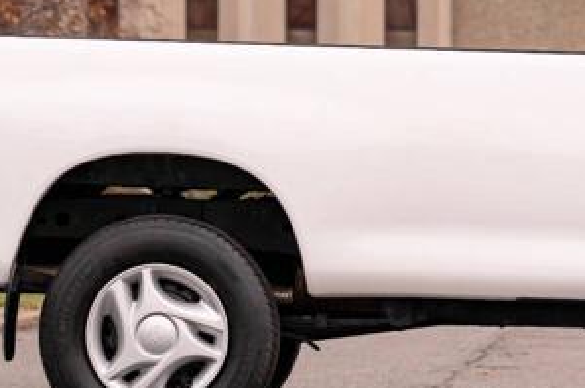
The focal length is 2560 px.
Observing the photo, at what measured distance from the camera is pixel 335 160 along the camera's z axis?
31.3 feet

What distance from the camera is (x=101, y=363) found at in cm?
947

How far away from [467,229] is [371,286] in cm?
42

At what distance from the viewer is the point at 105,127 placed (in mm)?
9548

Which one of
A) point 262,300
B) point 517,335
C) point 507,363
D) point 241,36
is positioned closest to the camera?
point 262,300

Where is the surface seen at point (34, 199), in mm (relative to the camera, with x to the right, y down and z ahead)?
(-967, 22, 9608)

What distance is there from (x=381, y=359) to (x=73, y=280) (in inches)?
273

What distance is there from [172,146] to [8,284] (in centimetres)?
81

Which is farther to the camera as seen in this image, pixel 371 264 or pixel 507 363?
pixel 507 363

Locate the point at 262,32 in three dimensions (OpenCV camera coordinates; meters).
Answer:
(-0.59, -3.25, 51.52)

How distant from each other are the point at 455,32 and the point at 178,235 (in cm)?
4232

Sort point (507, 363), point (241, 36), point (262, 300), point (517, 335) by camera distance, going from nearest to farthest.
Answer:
point (262, 300), point (507, 363), point (517, 335), point (241, 36)

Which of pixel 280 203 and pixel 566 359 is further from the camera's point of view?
pixel 566 359

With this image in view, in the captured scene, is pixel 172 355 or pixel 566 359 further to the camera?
pixel 566 359

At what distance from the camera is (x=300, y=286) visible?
10.1 m

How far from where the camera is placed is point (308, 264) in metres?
9.57

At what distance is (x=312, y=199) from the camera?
9.55m

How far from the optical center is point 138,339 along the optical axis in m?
9.47

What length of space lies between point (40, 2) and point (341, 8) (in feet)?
73.7

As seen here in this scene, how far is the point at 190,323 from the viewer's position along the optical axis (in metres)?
9.44

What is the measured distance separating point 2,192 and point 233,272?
94cm

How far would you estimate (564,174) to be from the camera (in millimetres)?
9499

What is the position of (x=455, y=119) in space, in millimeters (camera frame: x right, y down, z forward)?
(605, -277, 9491)
